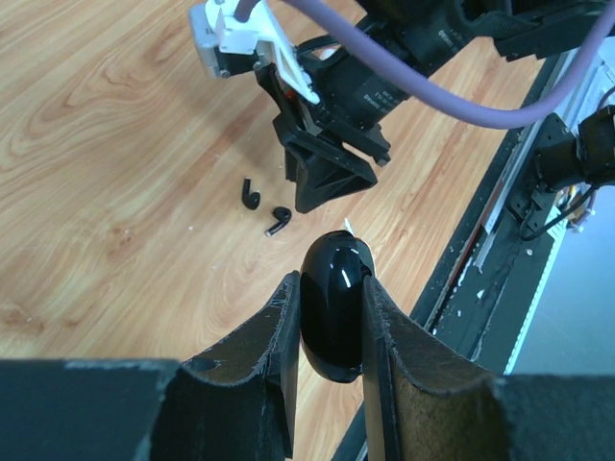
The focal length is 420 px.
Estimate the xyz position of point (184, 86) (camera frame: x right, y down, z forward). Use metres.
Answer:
(-0.113, -0.133, 0.394)

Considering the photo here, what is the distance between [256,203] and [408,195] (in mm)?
188

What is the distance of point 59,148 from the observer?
344 millimetres

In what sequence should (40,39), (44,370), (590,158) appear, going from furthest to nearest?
(590,158) → (40,39) → (44,370)

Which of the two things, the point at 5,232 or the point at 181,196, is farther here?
the point at 181,196

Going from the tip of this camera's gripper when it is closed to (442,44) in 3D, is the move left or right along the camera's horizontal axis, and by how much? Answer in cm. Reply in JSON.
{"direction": "right", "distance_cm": 7.3}

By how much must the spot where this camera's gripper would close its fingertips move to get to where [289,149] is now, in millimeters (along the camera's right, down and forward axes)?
(-21, -72, 127)

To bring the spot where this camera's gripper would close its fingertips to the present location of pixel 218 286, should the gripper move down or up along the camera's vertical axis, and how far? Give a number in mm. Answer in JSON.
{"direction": "down", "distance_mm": 31}

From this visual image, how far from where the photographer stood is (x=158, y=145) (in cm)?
37.6

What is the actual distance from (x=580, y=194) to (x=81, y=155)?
0.65m

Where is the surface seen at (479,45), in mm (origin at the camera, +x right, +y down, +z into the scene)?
(246, -264, 575)

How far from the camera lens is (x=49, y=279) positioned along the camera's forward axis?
1.073 feet

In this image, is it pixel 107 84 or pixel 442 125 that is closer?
pixel 107 84

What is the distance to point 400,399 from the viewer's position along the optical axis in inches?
2.77

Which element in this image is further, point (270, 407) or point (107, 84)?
point (107, 84)

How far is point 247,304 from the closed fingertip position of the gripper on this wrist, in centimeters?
24.9

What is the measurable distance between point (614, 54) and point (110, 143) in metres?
0.82

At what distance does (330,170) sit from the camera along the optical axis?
32.6 cm

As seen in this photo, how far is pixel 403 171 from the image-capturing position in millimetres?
482

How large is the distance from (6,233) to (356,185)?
0.27m

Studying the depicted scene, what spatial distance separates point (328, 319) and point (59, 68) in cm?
34.3

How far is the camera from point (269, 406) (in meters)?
0.07

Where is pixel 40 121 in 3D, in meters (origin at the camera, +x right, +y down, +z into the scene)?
(-0.210, -0.086, 0.342)

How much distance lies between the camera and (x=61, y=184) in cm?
34.1

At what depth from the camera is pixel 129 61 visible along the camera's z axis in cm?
37.7

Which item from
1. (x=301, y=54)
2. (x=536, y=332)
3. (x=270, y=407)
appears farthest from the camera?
(x=536, y=332)

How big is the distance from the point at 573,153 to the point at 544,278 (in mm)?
172
